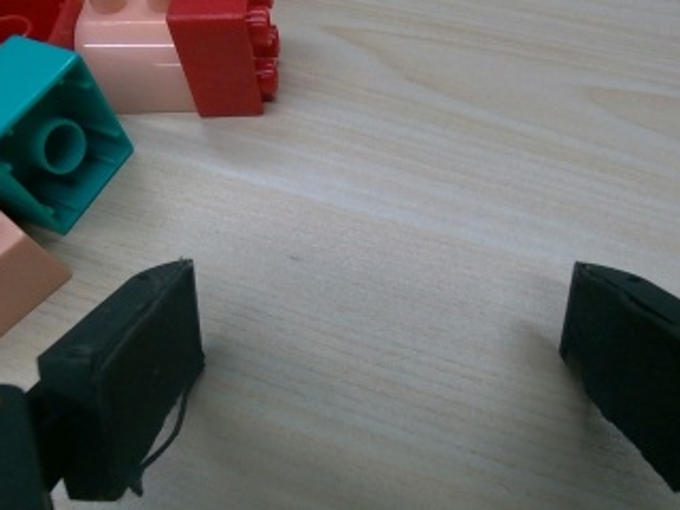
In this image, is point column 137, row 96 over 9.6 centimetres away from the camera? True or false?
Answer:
true
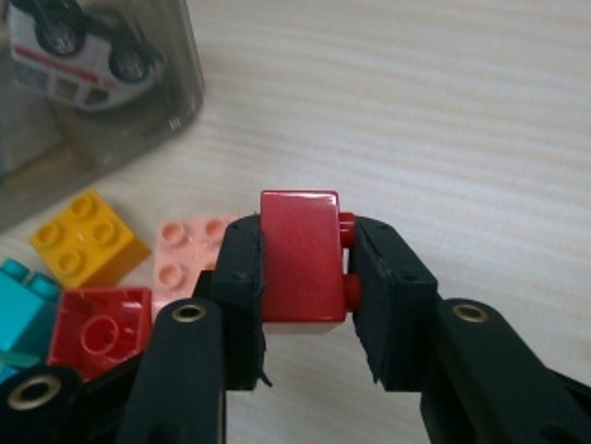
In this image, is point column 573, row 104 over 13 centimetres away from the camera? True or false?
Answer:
true
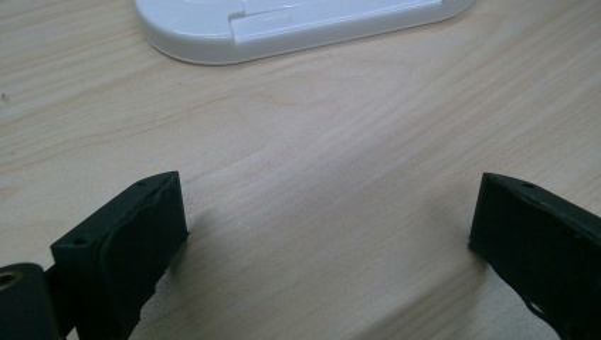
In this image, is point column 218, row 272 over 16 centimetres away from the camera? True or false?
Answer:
false
